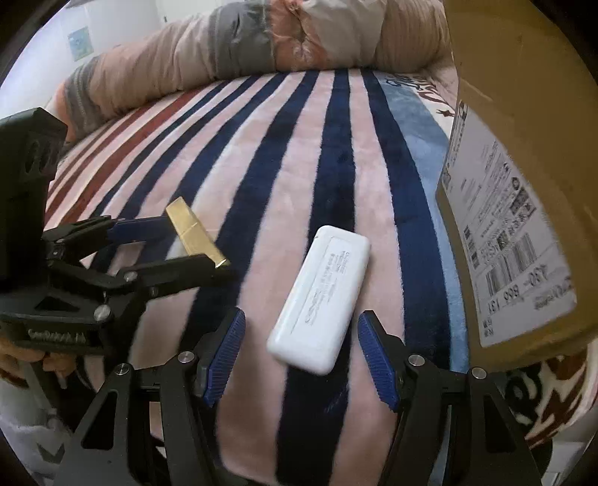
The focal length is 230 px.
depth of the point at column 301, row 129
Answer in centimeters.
In camera coordinates, the point at column 301, row 129 has a depth of 23.7 cm.
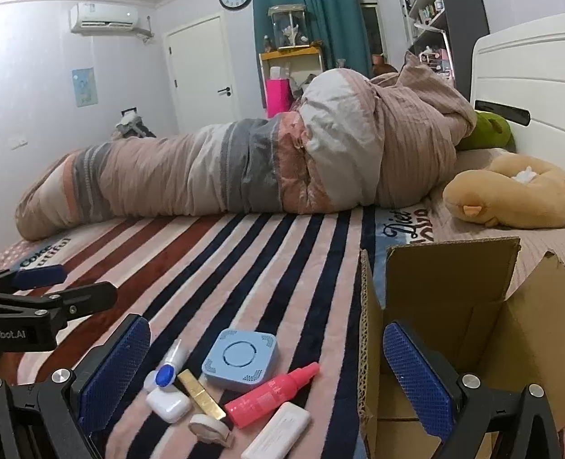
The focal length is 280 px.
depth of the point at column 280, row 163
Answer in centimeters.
In camera coordinates, the point at column 280, row 163 has a depth of 65.3 cm.
